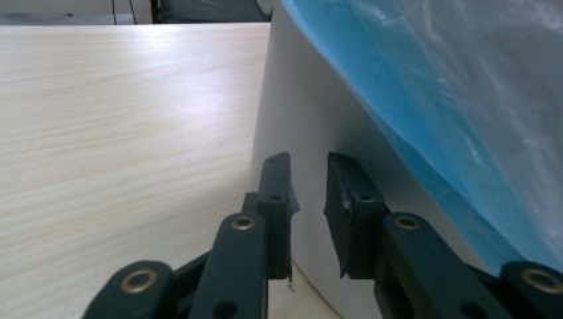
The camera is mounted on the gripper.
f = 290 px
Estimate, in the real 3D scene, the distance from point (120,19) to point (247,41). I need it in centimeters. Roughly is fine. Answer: 109 cm
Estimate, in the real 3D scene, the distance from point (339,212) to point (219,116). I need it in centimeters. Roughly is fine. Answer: 19 cm
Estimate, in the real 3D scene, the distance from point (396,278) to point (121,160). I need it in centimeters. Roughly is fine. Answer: 19 cm
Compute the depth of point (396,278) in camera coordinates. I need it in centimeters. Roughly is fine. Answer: 7 cm
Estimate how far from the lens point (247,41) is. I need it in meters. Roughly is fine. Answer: 0.37 m
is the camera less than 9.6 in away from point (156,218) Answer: Yep
